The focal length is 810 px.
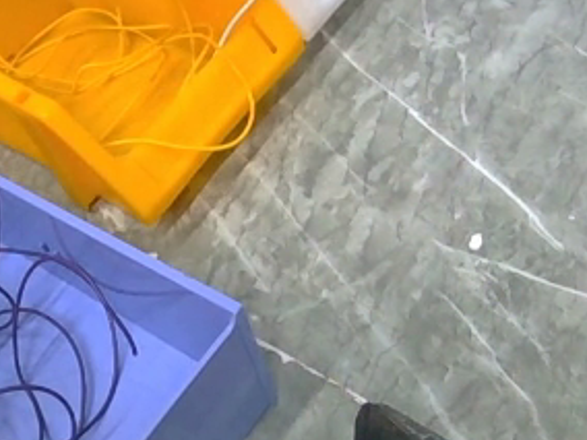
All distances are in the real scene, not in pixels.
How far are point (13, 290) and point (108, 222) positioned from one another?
2.26 inches

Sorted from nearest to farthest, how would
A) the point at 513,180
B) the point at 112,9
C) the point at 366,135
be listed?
the point at 513,180 < the point at 366,135 < the point at 112,9

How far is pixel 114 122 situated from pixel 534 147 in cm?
20.5

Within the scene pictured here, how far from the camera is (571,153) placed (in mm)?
374

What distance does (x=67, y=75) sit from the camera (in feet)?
1.50

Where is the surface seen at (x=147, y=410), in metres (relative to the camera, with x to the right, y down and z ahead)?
(-0.060, 0.079, 0.326)

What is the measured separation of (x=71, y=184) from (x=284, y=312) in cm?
11.7

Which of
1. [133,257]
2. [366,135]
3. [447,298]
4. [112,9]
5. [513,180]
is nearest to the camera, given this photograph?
[133,257]

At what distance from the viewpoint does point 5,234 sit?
0.36 m

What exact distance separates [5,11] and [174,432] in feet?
0.96

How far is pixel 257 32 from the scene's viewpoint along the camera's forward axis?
39.1cm

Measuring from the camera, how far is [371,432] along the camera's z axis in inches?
5.50

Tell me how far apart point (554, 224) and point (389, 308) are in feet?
0.25

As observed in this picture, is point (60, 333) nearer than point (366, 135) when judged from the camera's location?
Yes

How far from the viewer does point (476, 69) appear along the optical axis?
412mm

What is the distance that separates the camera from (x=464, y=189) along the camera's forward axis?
0.37 m

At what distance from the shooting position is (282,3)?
1.298ft

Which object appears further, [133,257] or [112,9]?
[112,9]

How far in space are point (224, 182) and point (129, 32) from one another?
0.12m

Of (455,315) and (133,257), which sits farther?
(455,315)

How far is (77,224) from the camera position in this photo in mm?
297

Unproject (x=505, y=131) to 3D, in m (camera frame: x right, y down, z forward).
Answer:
(0.092, -0.038, 0.387)

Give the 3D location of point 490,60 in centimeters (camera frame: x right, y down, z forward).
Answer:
(9.0, -7.3, 41.3)
